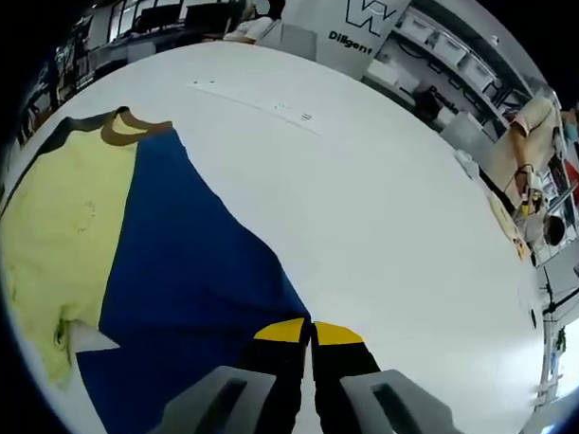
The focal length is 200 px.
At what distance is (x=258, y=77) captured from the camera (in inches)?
13.98

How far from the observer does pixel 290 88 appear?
0.351m

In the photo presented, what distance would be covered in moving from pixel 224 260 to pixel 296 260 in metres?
0.054

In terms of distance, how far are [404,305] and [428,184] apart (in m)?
0.254

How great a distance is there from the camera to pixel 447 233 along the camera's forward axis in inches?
9.24

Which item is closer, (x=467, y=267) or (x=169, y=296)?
(x=169, y=296)

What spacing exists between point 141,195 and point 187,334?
0.119 m

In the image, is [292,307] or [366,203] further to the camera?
[366,203]

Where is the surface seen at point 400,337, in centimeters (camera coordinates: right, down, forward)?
(9.5, 10.4, 13.0)

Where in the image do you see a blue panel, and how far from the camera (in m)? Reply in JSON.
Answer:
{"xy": [193, 286], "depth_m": 0.116}

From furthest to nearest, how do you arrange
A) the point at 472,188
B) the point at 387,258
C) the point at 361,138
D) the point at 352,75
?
the point at 352,75 → the point at 472,188 → the point at 361,138 → the point at 387,258

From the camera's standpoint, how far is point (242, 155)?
0.198 metres

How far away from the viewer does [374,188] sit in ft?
0.755

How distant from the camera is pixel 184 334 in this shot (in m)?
0.096

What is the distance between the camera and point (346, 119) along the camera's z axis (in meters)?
0.327

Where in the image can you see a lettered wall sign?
(369, 16)

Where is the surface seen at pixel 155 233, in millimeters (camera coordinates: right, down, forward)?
(-101, 11, 126)

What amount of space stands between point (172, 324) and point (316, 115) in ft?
1.097

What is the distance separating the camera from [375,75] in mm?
1296
